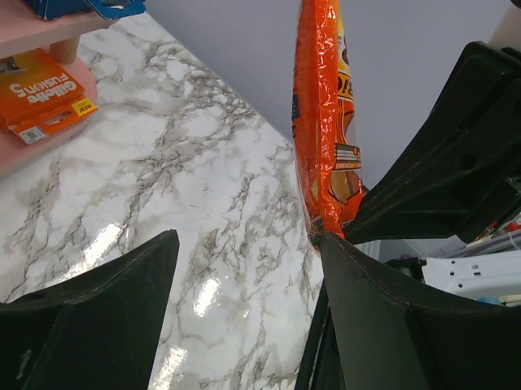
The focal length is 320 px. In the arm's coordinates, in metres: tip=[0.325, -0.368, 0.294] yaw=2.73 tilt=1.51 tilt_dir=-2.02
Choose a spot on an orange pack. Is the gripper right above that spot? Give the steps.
Orange pack: at (326, 149)
Where the gripper would land: (110, 342)
Gap right in the picture ≈ 0.020 m
Gap up in the picture ≈ 0.038 m
Picture right, in the arm's axes = (cos(yaw), sin(yaw)) = (cos(2.73), sin(2.73)) = (-0.916, 0.400)
Picture up, in the arm's axes = (-sin(yaw), cos(yaw)) = (-0.400, -0.916)
Move = gap right × picture right + gap up × picture up = 0.020 × (-0.916, 0.400) + 0.038 × (-0.400, -0.916) = (-0.034, -0.027) m
Goal = tip + move = (0.325, -0.368) + (-0.034, -0.027) = (0.291, -0.395) m
Distance to move = √((-0.034)² + (-0.027)²) = 0.043 m
Lined up (within 0.02 m)? 0.043 ≥ 0.02, so no
